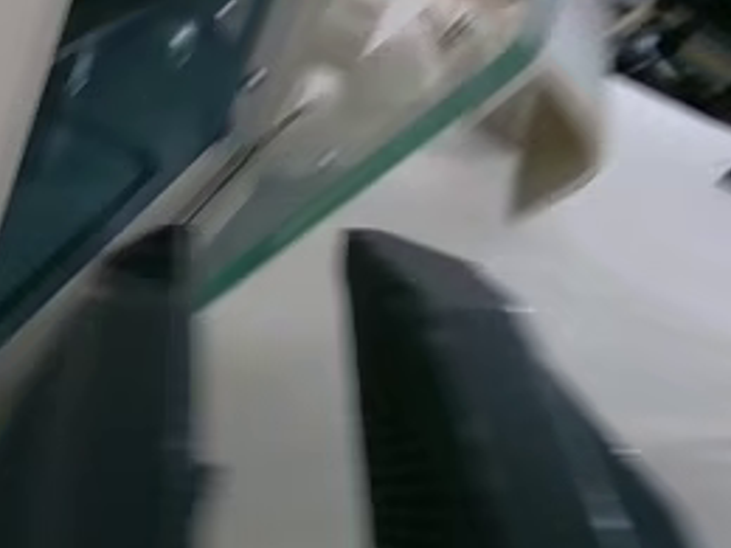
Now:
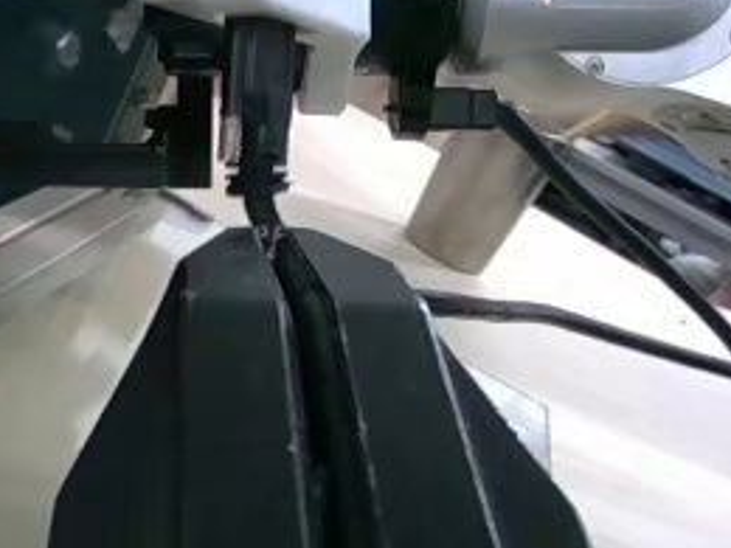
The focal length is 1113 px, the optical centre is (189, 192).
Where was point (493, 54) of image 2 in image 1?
moved
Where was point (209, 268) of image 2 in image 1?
on the gripper
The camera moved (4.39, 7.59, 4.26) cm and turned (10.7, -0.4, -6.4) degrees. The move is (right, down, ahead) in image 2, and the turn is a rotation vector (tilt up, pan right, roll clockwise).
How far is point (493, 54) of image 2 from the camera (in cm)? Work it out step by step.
Match in image 1: it moved, so can't triangulate
Estimated depth ~ 25.8 cm
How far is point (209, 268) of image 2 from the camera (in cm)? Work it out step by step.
Match in image 1: it moves with the camera, so can't triangulate
Estimated depth ~ 8.5 cm
